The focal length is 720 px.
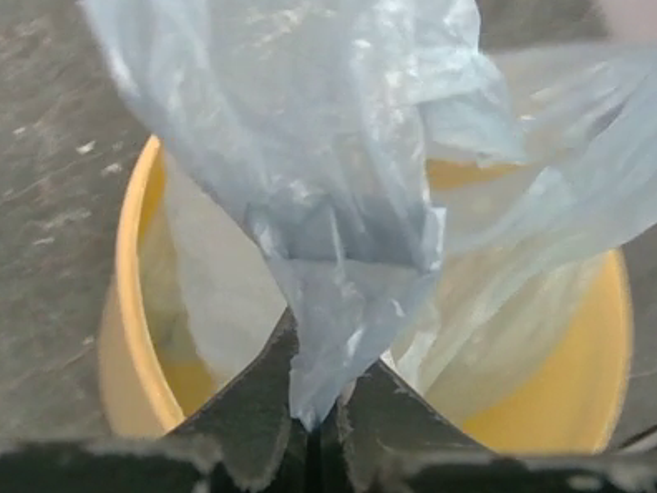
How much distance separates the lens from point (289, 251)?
3.71 inches

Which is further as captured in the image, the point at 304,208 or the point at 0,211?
the point at 0,211

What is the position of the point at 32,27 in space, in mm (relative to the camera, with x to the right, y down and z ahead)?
(-224, -165, 533)

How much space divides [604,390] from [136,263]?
0.216 metres

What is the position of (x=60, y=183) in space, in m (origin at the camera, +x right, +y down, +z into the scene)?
(-0.189, -0.045, 0.504)

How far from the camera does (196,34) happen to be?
0.297 ft

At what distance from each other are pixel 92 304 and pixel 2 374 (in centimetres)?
7.0

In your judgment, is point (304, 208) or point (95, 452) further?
point (304, 208)

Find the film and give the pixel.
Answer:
(311, 105)

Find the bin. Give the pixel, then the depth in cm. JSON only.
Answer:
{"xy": [130, 322], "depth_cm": 25.6}

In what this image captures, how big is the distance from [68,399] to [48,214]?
0.416 feet

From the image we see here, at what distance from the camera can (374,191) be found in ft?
0.302

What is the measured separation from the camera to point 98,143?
524 millimetres

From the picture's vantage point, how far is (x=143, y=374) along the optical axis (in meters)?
0.251

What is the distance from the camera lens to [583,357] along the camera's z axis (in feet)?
1.127

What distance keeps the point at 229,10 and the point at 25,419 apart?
16.59 inches

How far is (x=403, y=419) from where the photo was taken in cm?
8.5

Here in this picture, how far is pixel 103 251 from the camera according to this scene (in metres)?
0.502

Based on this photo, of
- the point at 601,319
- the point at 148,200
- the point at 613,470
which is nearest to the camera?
the point at 613,470
